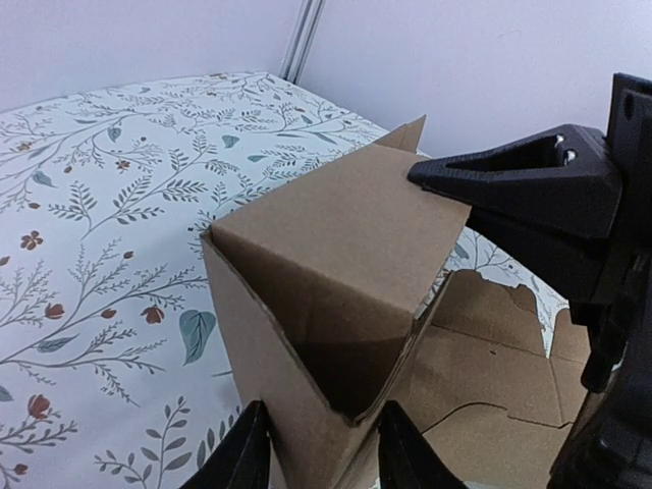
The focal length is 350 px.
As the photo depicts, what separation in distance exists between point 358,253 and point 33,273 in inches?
7.35

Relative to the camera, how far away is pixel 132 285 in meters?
0.173

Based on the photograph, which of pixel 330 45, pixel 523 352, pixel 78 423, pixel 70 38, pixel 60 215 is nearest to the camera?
pixel 78 423

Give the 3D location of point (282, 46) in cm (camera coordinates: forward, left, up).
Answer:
(58.6, 7.6, 36.4)

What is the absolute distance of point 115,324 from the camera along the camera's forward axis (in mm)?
152

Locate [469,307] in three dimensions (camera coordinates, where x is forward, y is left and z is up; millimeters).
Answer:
(245, -111, -52)

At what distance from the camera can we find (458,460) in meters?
0.142

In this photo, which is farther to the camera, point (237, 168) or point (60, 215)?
point (237, 168)

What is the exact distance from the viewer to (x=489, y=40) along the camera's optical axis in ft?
1.437

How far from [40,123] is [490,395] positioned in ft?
1.464

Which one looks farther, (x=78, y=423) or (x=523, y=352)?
(x=523, y=352)

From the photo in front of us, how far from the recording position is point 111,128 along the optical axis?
0.286m

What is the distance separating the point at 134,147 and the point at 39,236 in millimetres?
134

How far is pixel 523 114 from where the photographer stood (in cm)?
45.7

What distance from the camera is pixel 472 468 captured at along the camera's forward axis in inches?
5.52

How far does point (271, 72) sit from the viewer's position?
0.610 metres

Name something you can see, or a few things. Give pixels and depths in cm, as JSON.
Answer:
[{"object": "paper box", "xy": [336, 254], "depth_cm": 8.2}]

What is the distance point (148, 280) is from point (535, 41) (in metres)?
0.574
